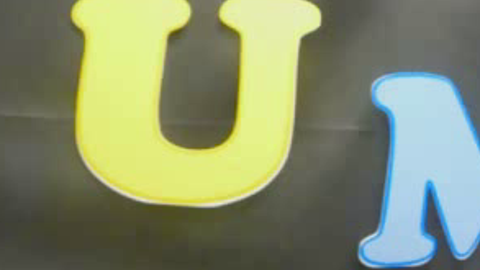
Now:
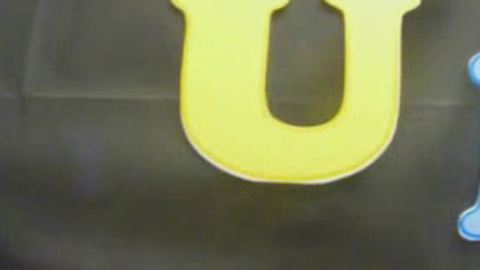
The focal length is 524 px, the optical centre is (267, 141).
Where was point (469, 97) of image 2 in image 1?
[371, 122]
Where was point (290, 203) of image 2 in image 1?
[186, 225]
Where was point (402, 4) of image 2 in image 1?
[301, 26]
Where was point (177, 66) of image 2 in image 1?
[75, 85]
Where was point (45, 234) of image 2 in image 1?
out of view
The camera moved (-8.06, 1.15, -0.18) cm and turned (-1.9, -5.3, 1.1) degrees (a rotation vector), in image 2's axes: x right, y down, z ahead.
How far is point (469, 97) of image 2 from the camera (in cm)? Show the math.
In image 1: (371, 122)
Lens distortion: too large to triangulate
Estimated depth ≈ 73.6 cm
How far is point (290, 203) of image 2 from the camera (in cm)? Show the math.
In image 1: (186, 225)
Lens distortion: too large to triangulate
Estimated depth ≈ 73.5 cm
